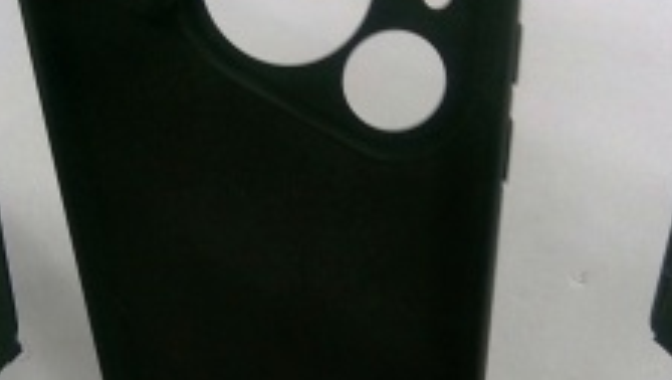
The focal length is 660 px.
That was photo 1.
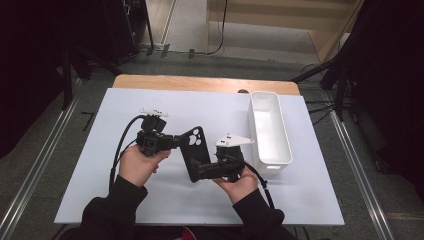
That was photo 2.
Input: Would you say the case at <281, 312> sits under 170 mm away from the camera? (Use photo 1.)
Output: yes
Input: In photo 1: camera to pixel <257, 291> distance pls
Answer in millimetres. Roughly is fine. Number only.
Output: 122
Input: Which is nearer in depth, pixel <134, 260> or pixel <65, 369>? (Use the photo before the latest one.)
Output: pixel <134, 260>
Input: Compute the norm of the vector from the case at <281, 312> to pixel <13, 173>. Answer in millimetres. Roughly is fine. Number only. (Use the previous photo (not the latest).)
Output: 205
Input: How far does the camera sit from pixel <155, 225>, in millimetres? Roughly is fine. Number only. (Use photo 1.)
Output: 117
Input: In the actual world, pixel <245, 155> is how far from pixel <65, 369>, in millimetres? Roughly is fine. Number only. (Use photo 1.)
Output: 143
